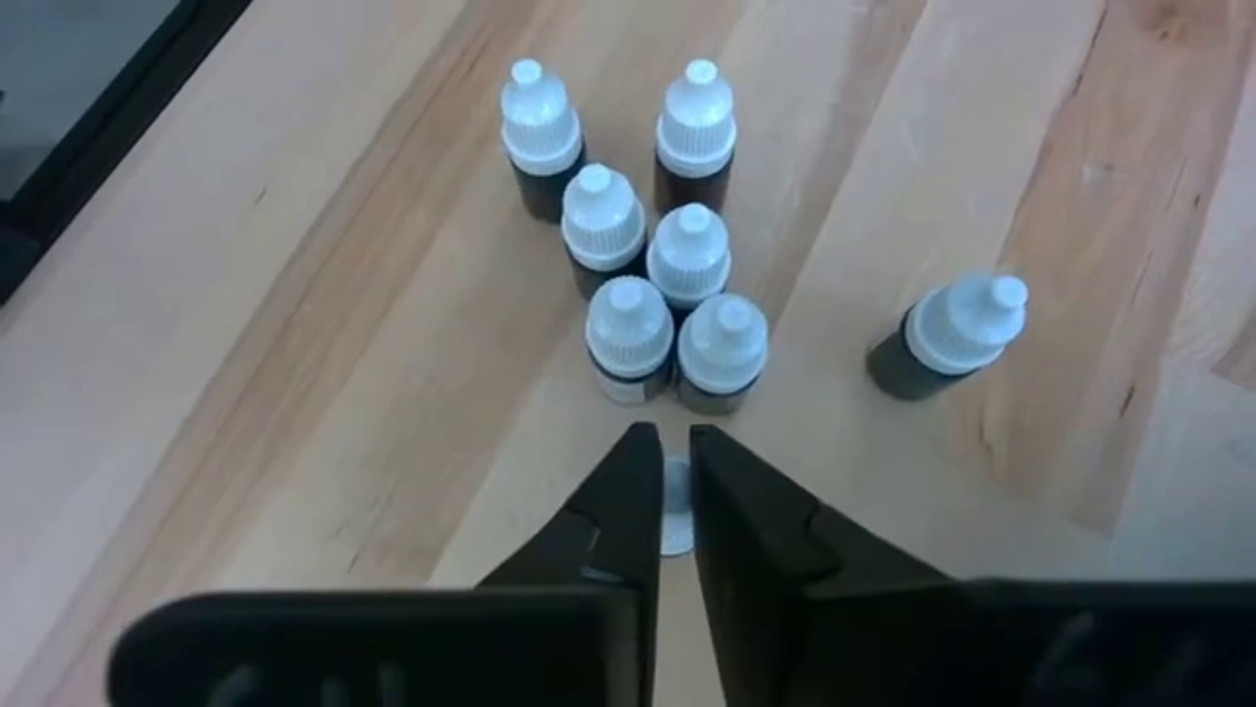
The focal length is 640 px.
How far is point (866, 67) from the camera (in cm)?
18.0
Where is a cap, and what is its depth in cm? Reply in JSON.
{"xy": [695, 130], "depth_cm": 13.3}
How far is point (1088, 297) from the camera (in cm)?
15.8
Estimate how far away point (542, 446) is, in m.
0.154
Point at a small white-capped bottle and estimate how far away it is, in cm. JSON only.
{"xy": [962, 325], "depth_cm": 11.8}
